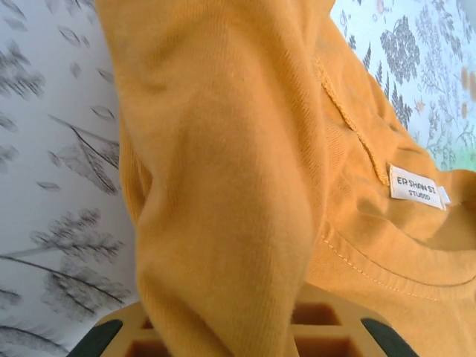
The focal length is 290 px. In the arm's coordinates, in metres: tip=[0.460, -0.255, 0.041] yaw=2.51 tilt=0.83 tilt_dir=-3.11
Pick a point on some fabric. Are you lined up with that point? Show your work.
Fabric: pixel (262, 137)
Going straight down, the gripper lands at: (196, 270)
Offset right in the image ≈ -0.015 m (measured parallel to the ground, though from here the point appears right of the landing spot)
Offset up in the image ≈ 0.043 m
Image right, in the arm's axes = (cos(yaw), sin(yaw)) = (cos(2.51), sin(2.51)) = (-0.807, 0.590)
Image up, in the arm's axes = (-sin(yaw), cos(yaw)) = (-0.590, -0.807)
Move = offset right × image right + offset up × image up = -0.015 × (-0.807, 0.590) + 0.043 × (-0.590, -0.807) = (-0.013, -0.044) m
Target = tip + move = (0.460, -0.255) + (-0.013, -0.044) = (0.447, -0.299) m
Length of the move = √((-0.013)² + (-0.044)²) = 0.046 m
Lined up (within 0.02 m)? 0.046 ≥ 0.02, so no
